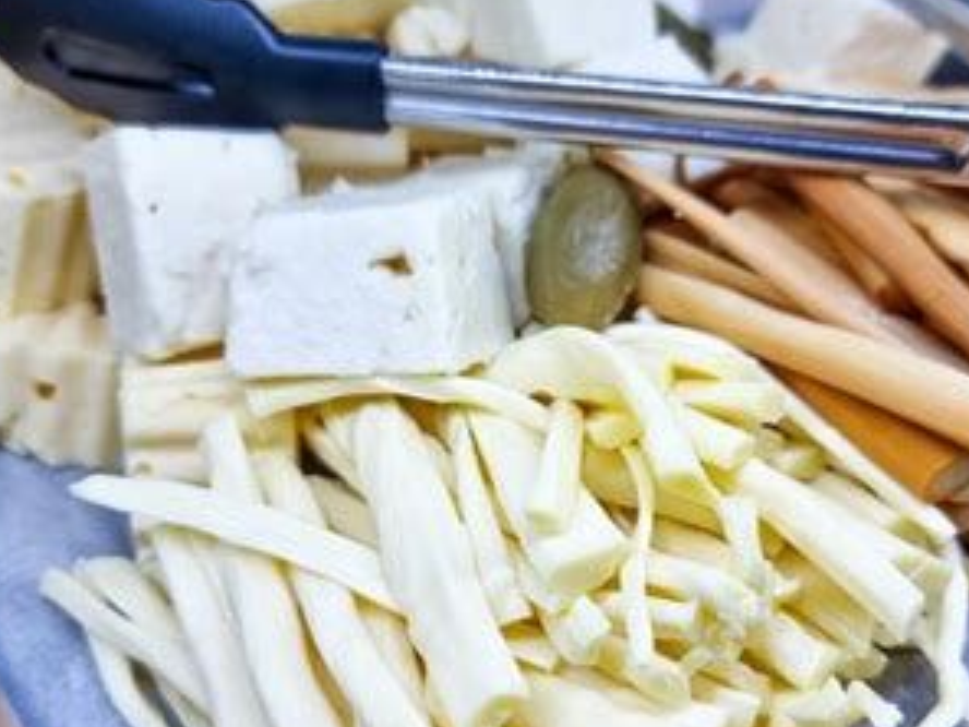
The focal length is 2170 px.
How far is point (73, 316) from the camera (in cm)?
44.5
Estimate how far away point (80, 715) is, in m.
0.384
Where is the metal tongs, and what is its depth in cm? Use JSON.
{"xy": [374, 86], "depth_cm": 42.5}
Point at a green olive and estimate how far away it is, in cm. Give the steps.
Location: (584, 250)
Edge pixels: (571, 322), (600, 168)
Size in the image = √((600 - 571)² + (322 - 168)²) = 157 px
Physical size ≈ 3.1 cm
Distance = focal length · physical size / size in the image = 2170 · 3.1 / 157 = 42.8 cm
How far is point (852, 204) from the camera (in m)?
0.424
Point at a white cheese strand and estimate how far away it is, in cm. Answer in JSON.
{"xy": [292, 689], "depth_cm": 35.8}
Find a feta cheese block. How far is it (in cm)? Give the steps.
Location: (368, 286)
Edge pixels: (230, 306), (502, 266)
Size in the image = √((502 - 230)² + (306 - 266)²) = 275 px
Physical size ≈ 5.0 cm
Distance = focal length · physical size / size in the image = 2170 · 5.0 / 275 = 39.5 cm
